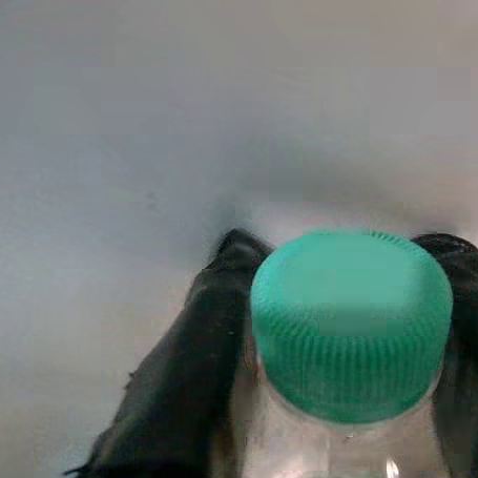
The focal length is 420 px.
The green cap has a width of 3.1 cm.
